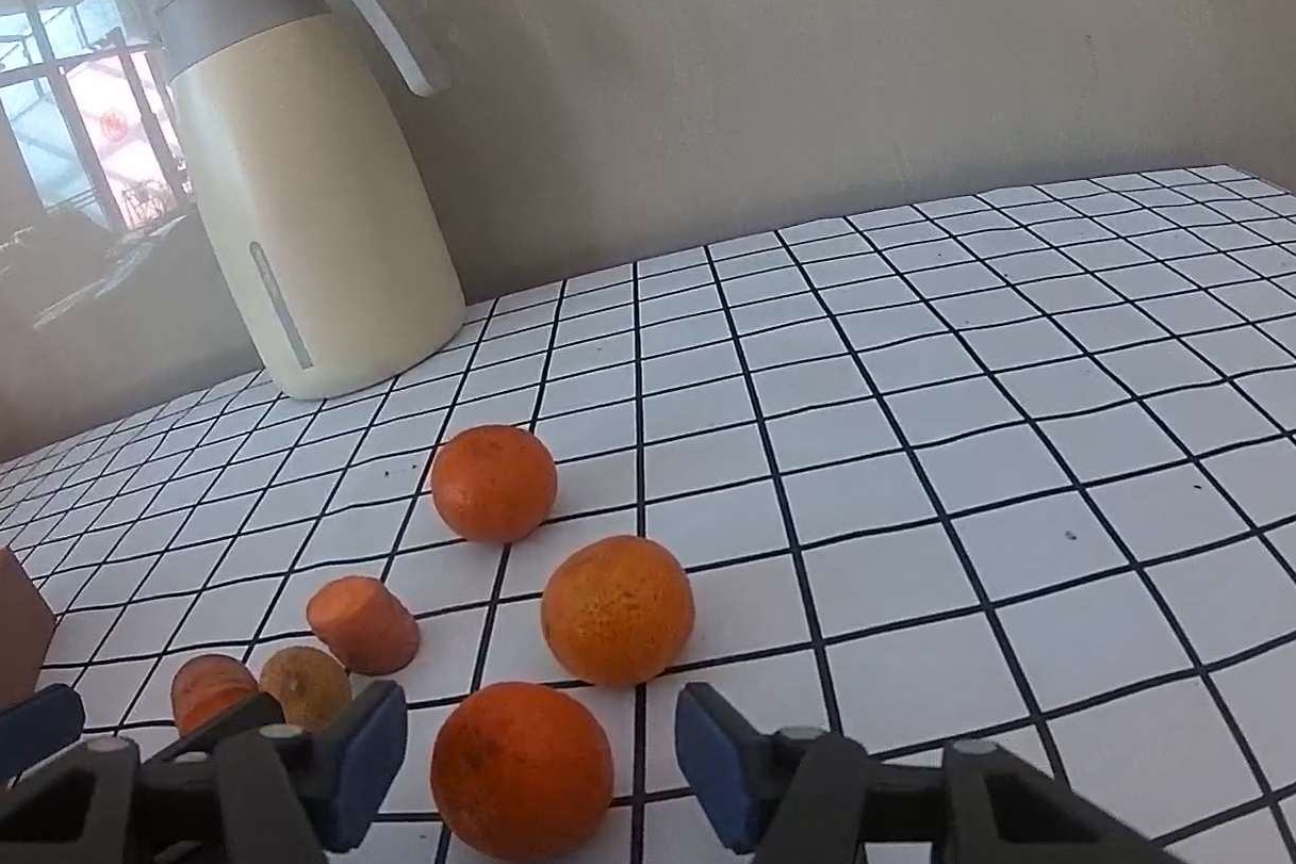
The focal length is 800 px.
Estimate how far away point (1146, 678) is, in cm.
14.5
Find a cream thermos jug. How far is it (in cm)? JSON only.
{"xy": [315, 208], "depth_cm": 39.7}
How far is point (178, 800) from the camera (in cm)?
8.1
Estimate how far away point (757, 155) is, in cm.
47.3
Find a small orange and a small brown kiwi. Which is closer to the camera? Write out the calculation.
Small orange: pixel (522, 766), depth ≈ 15.4 cm
Small brown kiwi: pixel (309, 684), depth ≈ 21.2 cm
Comparison: 15.4 < 21.2
Answer: small orange
